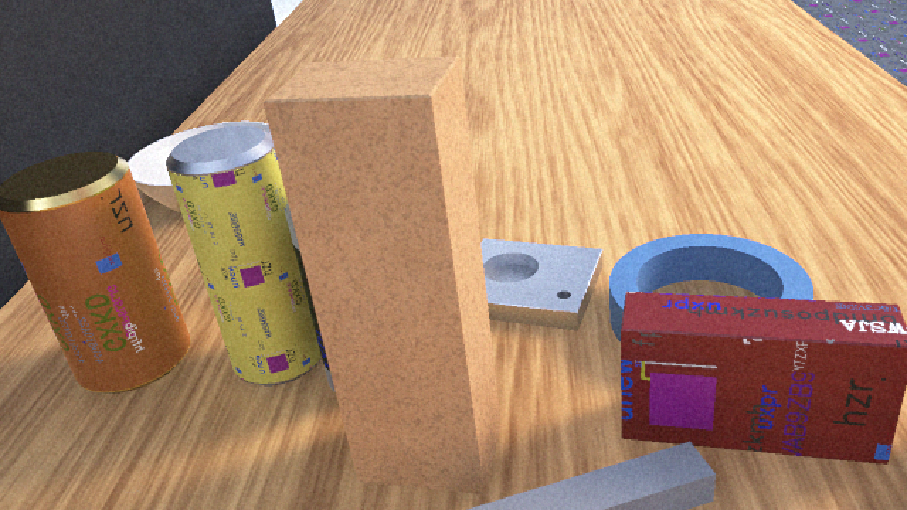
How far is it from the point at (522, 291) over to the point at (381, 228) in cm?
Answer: 18.9 cm.
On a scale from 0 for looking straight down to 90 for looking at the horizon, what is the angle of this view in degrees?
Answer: 60°.
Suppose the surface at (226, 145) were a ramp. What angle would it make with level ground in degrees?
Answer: 0°.
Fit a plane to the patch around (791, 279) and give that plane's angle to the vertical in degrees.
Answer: 89°.
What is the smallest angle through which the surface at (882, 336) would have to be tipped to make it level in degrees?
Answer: 1°.
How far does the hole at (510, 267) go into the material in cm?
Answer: 0.9 cm.
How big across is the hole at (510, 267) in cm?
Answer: 3.5 cm.
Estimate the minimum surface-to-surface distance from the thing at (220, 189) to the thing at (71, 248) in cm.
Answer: 3.2 cm.
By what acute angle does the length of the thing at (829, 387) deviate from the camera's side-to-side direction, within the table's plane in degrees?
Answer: 15°.
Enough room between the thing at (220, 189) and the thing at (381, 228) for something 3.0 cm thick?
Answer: Yep.
